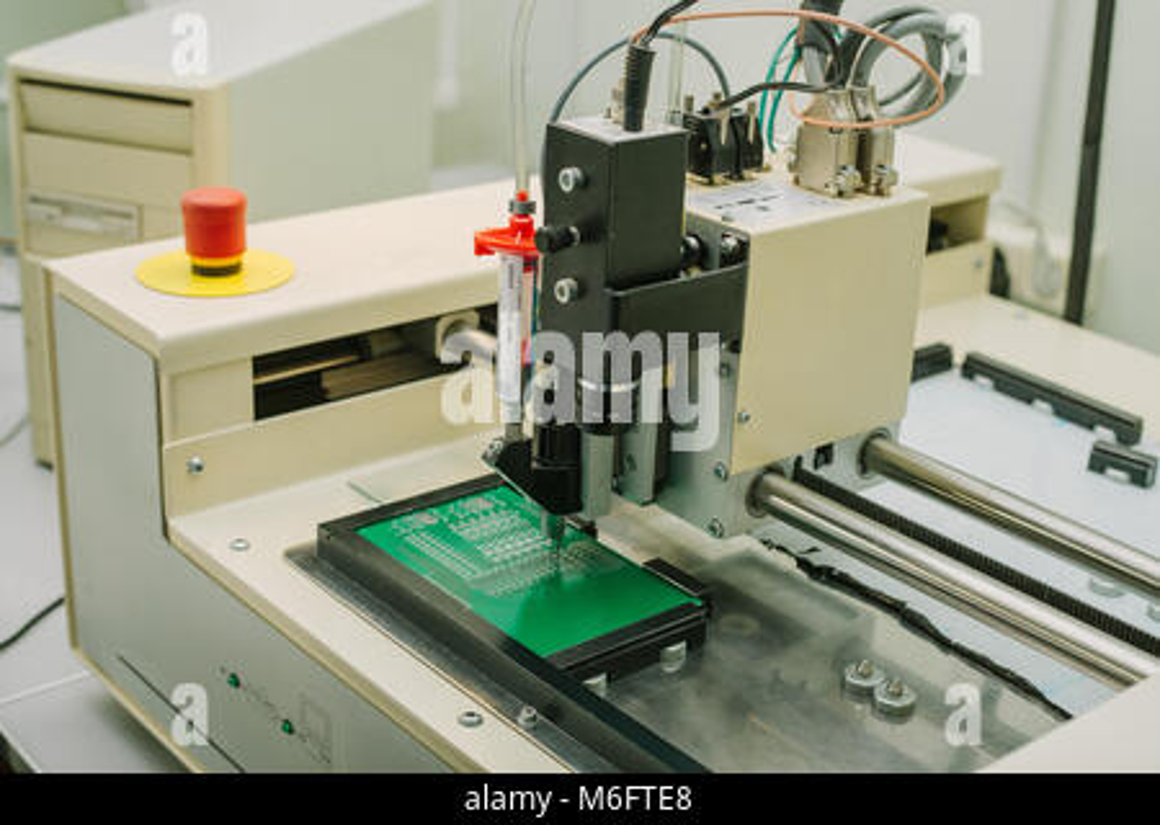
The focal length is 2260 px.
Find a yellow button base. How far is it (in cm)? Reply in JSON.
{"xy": [215, 287], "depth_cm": 131.1}
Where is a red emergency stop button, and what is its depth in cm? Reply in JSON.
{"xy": [215, 230], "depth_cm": 131.7}
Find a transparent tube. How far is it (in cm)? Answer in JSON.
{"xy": [509, 341], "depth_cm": 113.5}
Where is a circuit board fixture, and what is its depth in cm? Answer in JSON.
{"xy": [522, 576], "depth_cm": 120.8}
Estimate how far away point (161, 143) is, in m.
1.723
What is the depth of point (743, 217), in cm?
112.9
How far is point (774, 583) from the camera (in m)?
1.250
